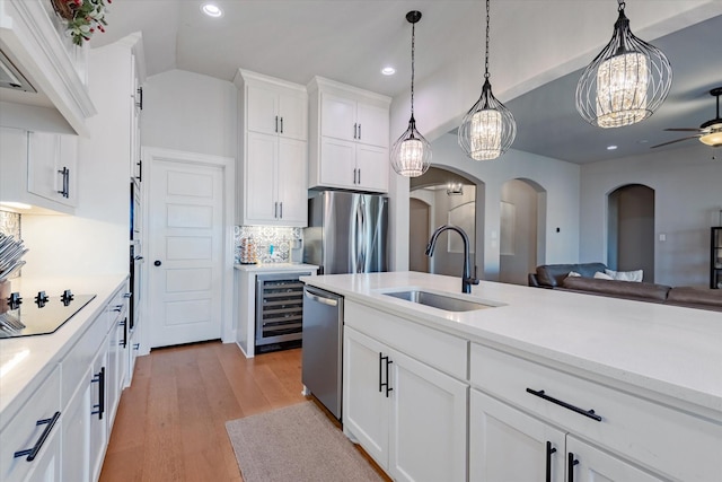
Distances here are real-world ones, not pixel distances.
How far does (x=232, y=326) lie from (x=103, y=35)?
2.99 meters

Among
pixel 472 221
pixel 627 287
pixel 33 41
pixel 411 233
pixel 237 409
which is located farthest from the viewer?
pixel 411 233

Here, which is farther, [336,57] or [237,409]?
[336,57]

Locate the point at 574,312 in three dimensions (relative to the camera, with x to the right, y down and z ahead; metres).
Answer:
(0.88, 0.29, 1.40)

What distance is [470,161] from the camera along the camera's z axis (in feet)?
18.6

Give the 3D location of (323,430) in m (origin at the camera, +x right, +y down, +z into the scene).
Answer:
(-0.24, 1.21, 2.19)

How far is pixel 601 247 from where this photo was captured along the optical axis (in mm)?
7414

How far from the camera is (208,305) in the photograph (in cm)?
402

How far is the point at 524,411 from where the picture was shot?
3.42ft

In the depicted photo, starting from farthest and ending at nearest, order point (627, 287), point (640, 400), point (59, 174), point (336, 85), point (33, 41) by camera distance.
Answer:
1. point (336, 85)
2. point (627, 287)
3. point (59, 174)
4. point (33, 41)
5. point (640, 400)

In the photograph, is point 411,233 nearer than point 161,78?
No

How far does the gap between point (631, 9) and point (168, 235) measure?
14.4 feet

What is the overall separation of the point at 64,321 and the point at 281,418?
61.2 inches

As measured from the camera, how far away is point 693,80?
3668mm

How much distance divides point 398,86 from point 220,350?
3699mm

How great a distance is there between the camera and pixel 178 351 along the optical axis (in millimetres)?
3695

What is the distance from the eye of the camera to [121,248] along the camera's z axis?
8.68 feet

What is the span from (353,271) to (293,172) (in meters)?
1.39

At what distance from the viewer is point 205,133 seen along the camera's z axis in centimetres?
395

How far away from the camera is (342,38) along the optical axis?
322 centimetres

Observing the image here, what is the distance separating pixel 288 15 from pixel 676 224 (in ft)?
25.0

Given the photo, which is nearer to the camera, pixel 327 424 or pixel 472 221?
pixel 327 424

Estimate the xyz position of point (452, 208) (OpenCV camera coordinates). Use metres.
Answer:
(2.45, -0.87, 9.09)
